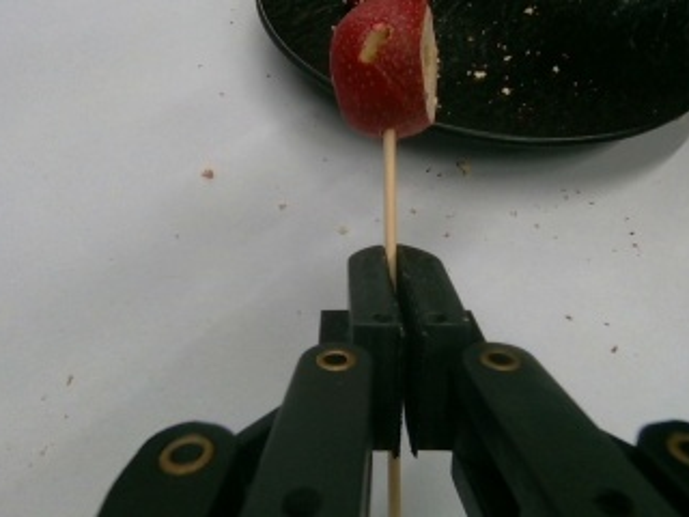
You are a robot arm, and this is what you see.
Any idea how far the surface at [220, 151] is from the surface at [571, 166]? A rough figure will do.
They're about 14 cm apart.
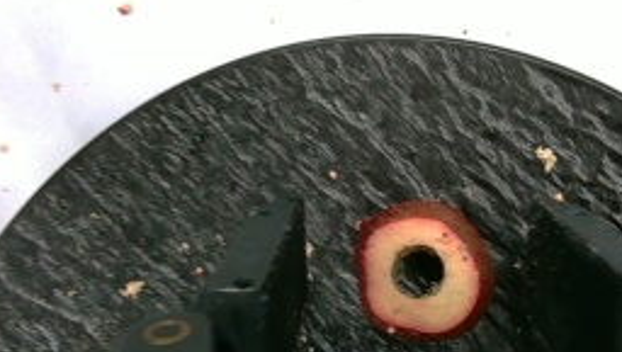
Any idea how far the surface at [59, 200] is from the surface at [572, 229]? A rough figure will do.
They're about 12 cm apart.
